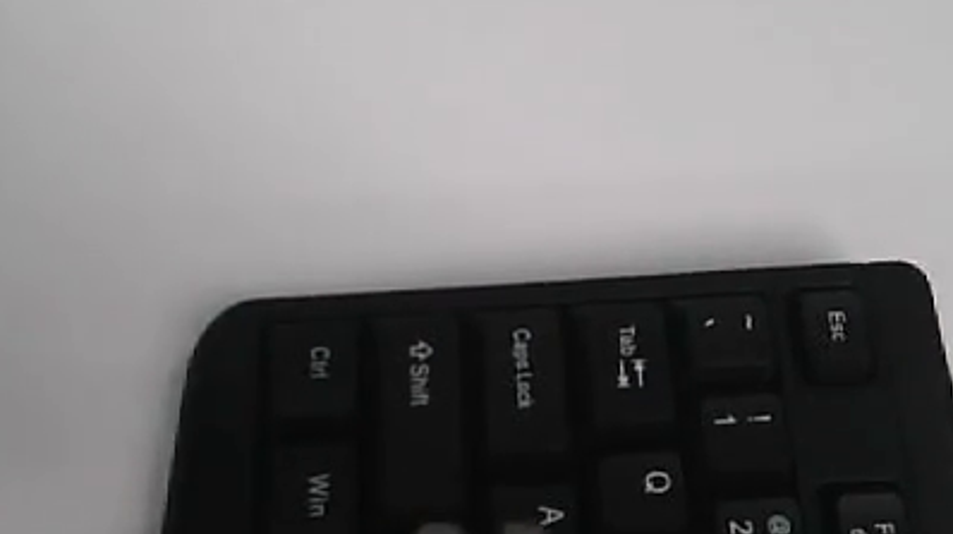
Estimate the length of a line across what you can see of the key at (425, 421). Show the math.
Actual size ≈ 1.4 cm
Edge pixels: (380, 423), (461, 421)
Size in pixels = √((461 − 380)² + (423 − 421)²) = 81 px
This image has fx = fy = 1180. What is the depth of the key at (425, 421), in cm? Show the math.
Distance from the camera = focal length × actual size ÷ size in pixels = 1180 × 1.4 ÷ 81 = 20.4 cm
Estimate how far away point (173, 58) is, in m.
0.27
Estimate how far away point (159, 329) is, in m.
0.24
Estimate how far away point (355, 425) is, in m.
0.21
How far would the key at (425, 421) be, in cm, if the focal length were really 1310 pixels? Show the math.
Distance from the camera = focal length × actual size ÷ size in pixels = 1310 × 1.4 ÷ 81 = 22.6 cm
